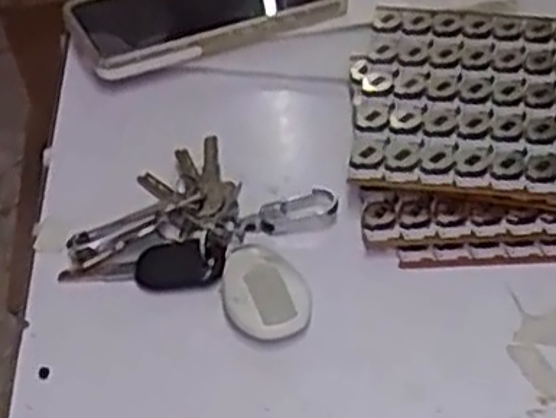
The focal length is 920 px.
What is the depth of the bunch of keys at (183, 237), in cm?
46.6
